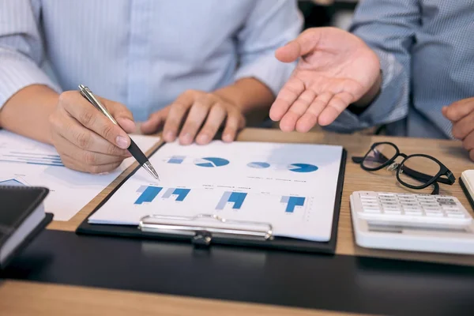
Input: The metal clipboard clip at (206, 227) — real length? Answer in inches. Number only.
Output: 4.4
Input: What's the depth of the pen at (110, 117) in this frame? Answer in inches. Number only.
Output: 29.4
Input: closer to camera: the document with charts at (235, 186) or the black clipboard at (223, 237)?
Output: black clipboard
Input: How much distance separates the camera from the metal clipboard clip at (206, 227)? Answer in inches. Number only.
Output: 24.7
